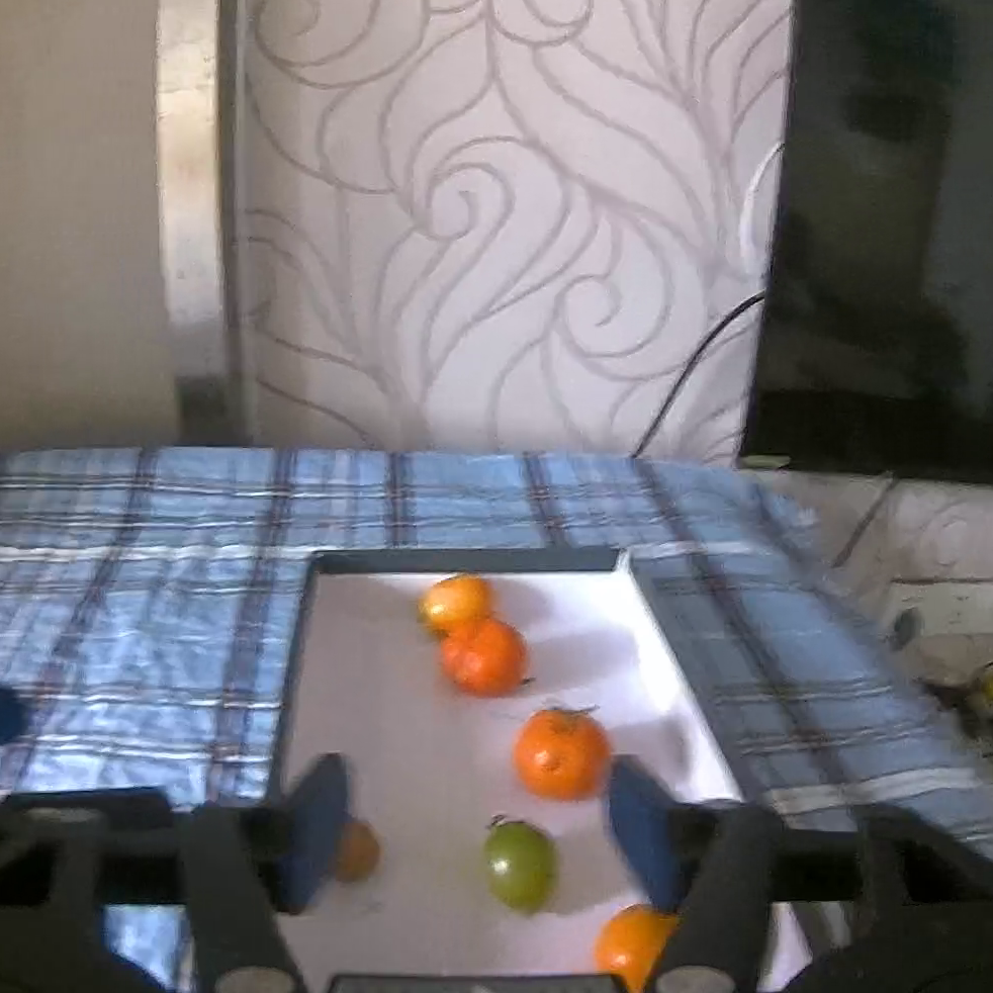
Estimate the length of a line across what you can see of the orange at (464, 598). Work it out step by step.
Actual size ≈ 3.9 cm
Endpoints: (419, 617), (490, 588)
Size in the image = sqrt((490 - 419)^2 + (617 - 588)^2) = 77 px
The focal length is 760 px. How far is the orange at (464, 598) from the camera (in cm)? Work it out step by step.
Depth = focal length * actual size / size in the image = 760 * 3.9 / 77 = 38.5 cm
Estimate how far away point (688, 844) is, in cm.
8.6
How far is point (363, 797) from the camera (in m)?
0.293
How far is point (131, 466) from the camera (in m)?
0.513
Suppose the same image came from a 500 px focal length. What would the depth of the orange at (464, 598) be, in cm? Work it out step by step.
Depth = focal length * actual size / size in the image = 500 * 3.9 / 77 = 25.3 cm
